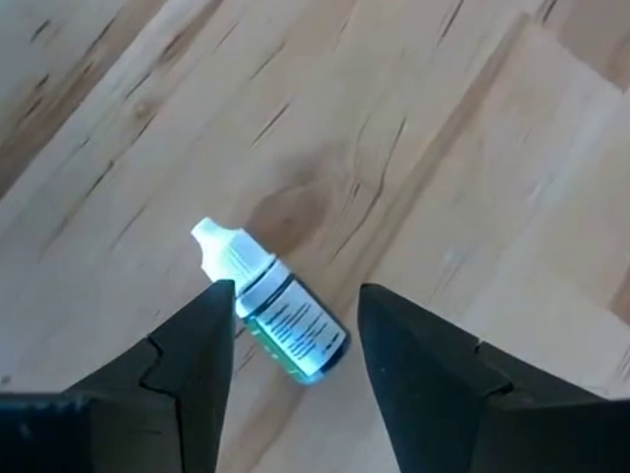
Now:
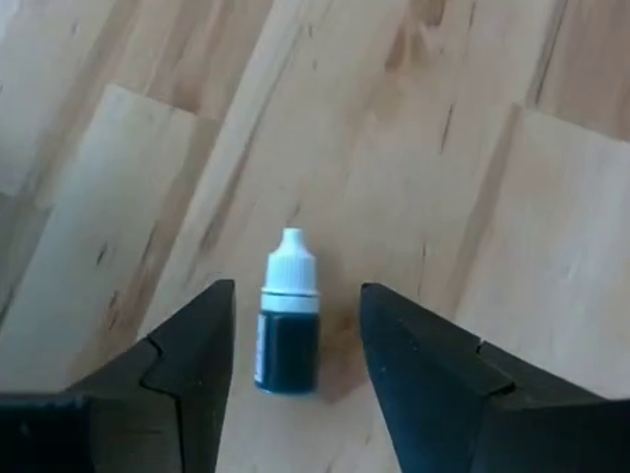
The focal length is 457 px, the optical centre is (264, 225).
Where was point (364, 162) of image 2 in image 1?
[362, 21]
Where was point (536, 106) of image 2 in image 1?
[543, 23]
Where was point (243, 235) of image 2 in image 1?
[211, 55]
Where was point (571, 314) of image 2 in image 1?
[524, 235]
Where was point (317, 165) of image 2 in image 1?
[312, 7]
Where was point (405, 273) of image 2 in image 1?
[375, 147]
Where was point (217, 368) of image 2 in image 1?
on the gripper
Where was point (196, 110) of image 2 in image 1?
out of view
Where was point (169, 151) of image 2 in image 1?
out of view
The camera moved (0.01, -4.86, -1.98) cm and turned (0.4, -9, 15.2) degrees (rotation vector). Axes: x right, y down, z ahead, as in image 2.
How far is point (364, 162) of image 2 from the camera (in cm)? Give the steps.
In image 1: (362, 21)
Lens distortion: small
With the camera's turn undone = (362, 21) rotated by (-0.4, 9, -15.2) degrees = (379, -12)
Shift in y = -12 - 162 = -174 px
Pixels from centre = -12 - 225 = -237 px
Depth = (focal length * move down - pixels from centre * move ahead) / shift = (457 * (-4.86) - (-237) * (-1.98)) / (-174) = (-2221.02 - 469.26) / (-174) = -2690.28 / (-174) = 15.5 cm
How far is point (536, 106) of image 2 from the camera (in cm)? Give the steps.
In image 1: (543, 23)
Lens distortion: small
With the camera's turn undone = (543, 23) rotated by (-0.4, 9, -15.2) degrees = (578, -78)
Shift in y = -78 - 106 = -184 px
Pixels from centre = -78 - 225 = -303 px
Depth = (focal length * move down - pixels from centre * move ahead) / shift = (457 * (-4.86) - (-303) * (-1.98)) / (-184) = (-2221.02 - 599.94) / (-184) = -2820.96 / (-184) = 15.3 cm
